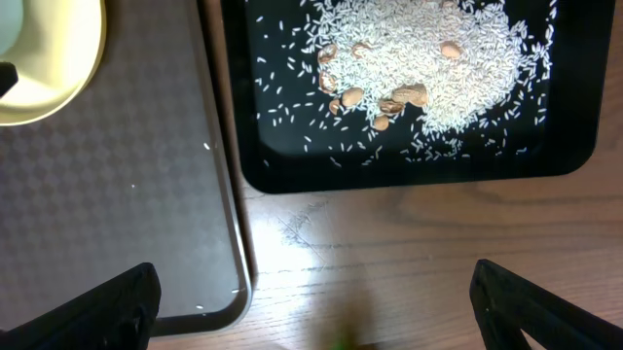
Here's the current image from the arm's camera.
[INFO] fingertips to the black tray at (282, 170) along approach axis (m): 0.19
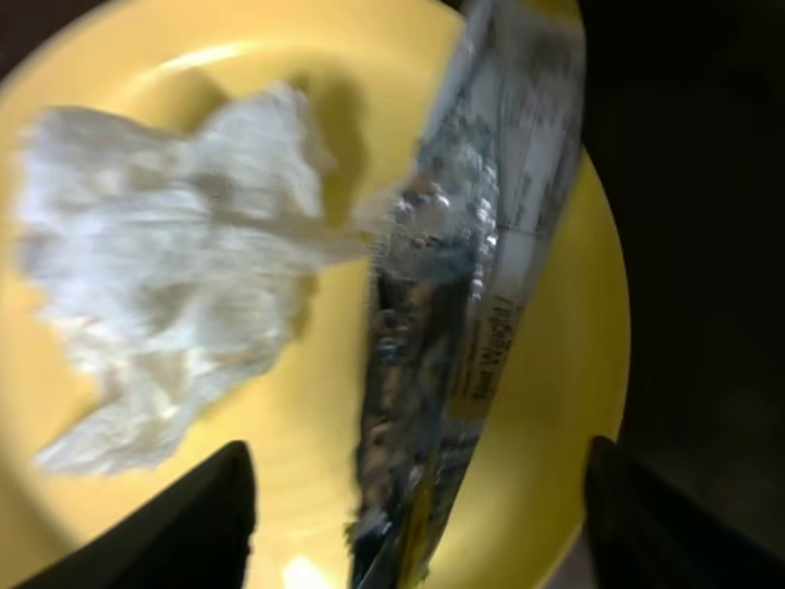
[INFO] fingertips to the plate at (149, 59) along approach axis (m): 0.08
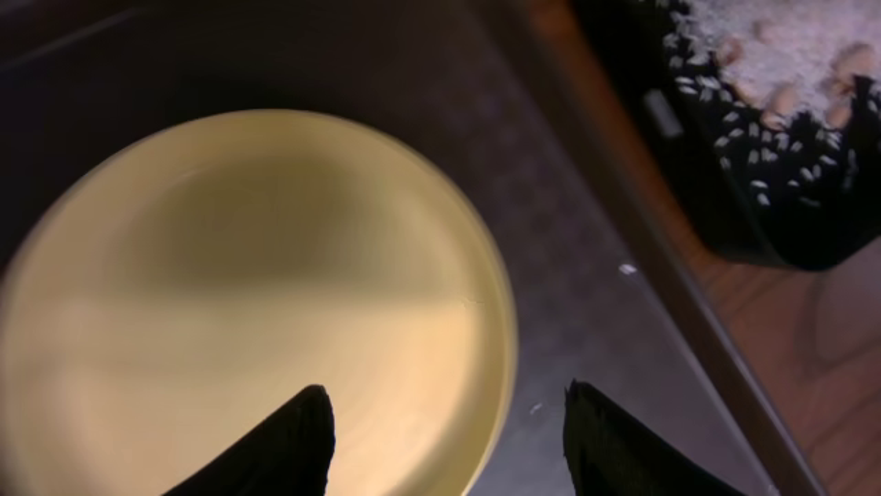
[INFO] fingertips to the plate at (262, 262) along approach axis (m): 0.10
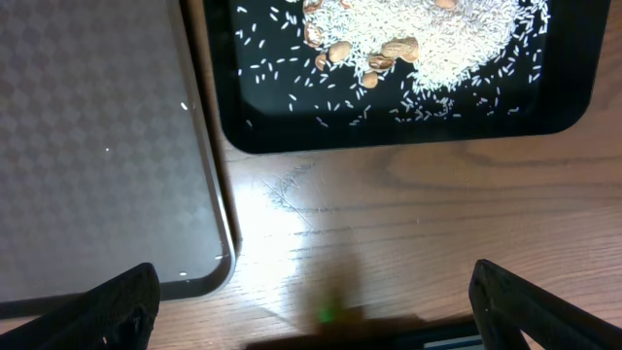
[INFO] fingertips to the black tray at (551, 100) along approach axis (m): 0.19
